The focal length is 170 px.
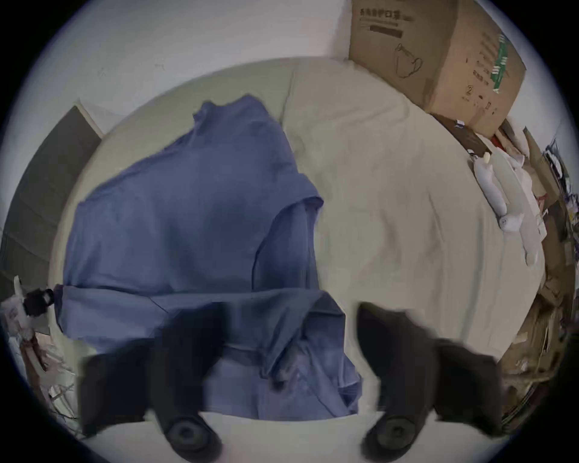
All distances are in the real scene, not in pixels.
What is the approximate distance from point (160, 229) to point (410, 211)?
0.34 meters

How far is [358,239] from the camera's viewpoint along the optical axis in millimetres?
165

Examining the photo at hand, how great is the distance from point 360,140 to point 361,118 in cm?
7.7

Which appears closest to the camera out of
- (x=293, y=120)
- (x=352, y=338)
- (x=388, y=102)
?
(x=352, y=338)

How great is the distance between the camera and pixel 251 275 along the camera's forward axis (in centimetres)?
18.1

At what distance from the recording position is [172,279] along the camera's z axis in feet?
0.59

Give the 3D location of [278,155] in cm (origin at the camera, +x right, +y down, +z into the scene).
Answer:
(-1.4, -9.9, 20.9)

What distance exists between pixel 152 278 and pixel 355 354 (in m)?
0.26

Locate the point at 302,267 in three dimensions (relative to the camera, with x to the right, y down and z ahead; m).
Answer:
(0.013, 0.036, 0.172)

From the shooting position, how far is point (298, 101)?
278 mm

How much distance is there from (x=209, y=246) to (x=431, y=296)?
266 mm

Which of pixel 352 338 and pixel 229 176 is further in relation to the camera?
pixel 229 176

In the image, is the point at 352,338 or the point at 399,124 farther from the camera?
the point at 399,124

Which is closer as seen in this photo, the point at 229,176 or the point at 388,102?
the point at 229,176

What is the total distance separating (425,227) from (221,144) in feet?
1.00

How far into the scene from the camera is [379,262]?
6.08 inches

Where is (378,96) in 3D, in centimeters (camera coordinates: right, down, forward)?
(22.3, -34.1, 30.3)

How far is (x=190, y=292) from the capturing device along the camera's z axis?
174mm

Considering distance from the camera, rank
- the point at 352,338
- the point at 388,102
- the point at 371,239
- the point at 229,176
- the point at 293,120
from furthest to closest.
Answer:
the point at 388,102 → the point at 293,120 → the point at 229,176 → the point at 371,239 → the point at 352,338

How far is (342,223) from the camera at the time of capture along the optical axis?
0.17m

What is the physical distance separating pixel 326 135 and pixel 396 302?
239 mm

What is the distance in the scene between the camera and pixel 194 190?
0.700 feet

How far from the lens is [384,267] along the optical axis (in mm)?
153
